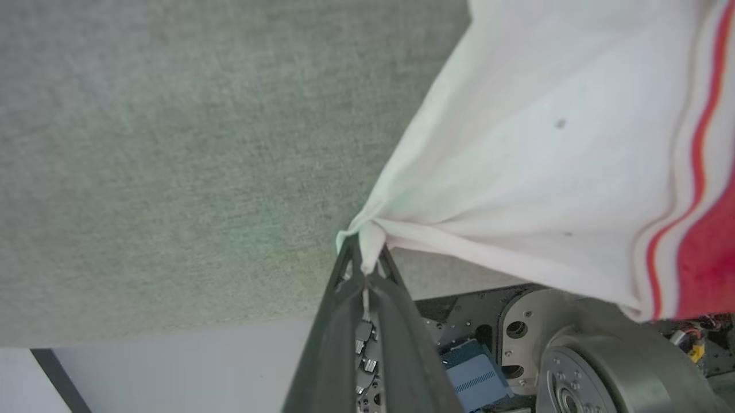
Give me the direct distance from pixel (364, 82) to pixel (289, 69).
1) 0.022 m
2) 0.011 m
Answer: 1
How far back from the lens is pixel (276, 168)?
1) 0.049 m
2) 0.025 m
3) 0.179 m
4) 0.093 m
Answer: 4
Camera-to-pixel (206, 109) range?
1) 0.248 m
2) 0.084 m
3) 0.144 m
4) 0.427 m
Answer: 2
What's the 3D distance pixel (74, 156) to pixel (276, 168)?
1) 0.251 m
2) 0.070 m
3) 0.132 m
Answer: 2
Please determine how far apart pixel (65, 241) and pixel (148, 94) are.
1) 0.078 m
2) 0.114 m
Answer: 1
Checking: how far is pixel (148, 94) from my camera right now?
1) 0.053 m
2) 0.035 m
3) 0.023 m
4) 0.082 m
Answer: 4
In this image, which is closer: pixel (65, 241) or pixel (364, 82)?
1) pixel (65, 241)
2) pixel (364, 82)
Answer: 2
